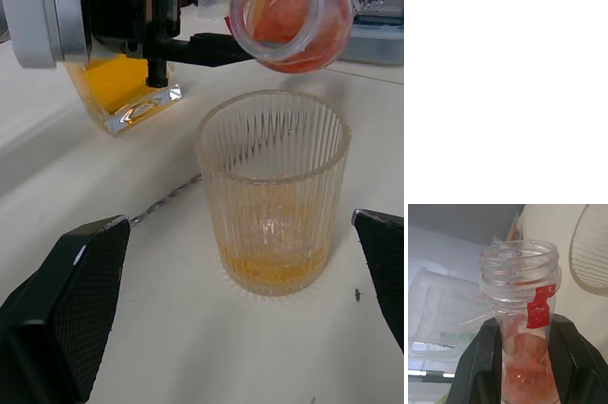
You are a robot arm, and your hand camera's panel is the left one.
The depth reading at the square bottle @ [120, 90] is 31 centimetres.
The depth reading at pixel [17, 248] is 25 centimetres.
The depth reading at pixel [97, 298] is 8 centimetres.
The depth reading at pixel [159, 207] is 25 centimetres.
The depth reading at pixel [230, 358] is 17 centimetres.
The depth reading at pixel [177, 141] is 31 centimetres.
